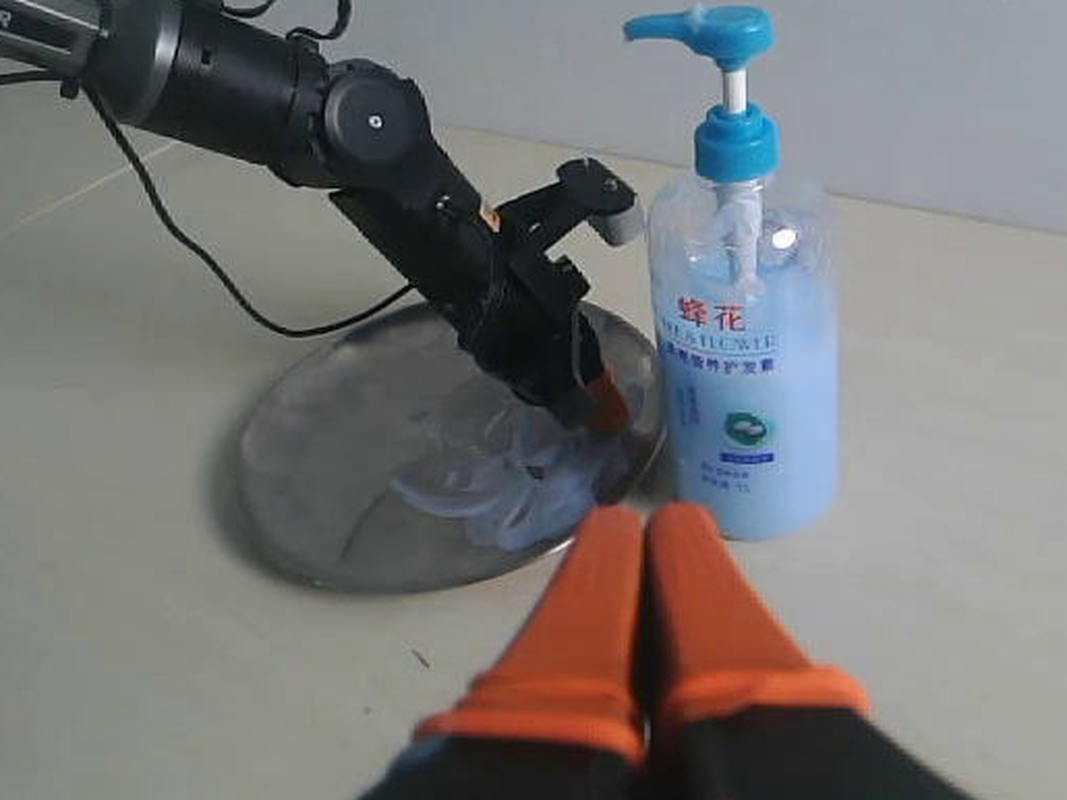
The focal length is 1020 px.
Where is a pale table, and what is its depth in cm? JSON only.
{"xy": [1049, 529], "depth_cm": 51.0}
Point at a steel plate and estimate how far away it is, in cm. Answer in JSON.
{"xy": [303, 469], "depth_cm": 60.7}
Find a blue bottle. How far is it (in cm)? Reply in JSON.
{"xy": [748, 382], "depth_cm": 46.0}
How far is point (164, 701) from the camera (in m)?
0.486
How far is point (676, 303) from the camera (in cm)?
45.6
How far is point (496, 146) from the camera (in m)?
0.930
